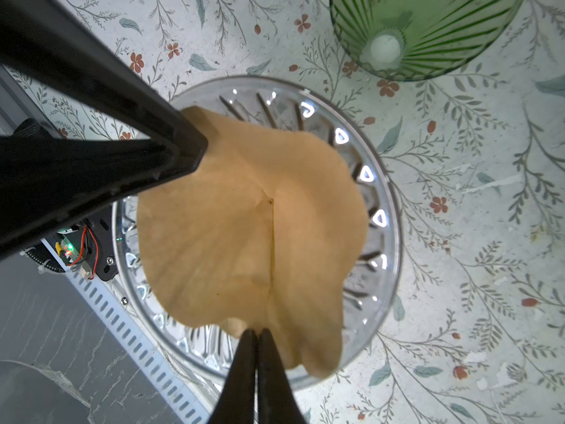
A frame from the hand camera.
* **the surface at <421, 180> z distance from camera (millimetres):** 219
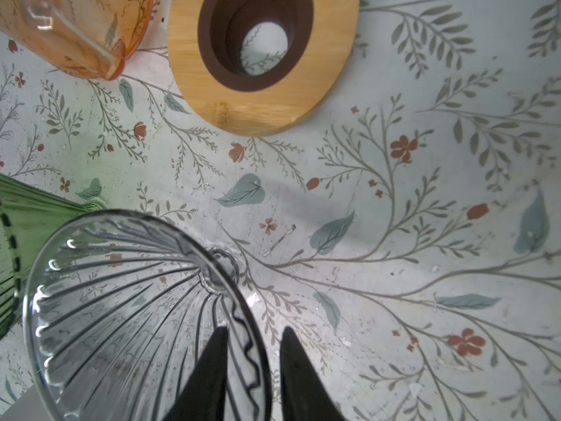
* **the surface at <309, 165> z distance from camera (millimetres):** 146
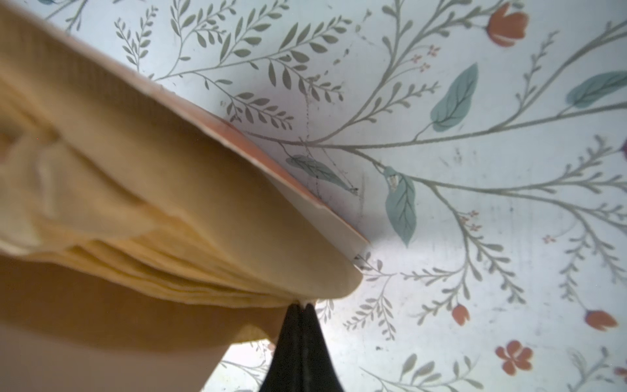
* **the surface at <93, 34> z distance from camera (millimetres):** 150
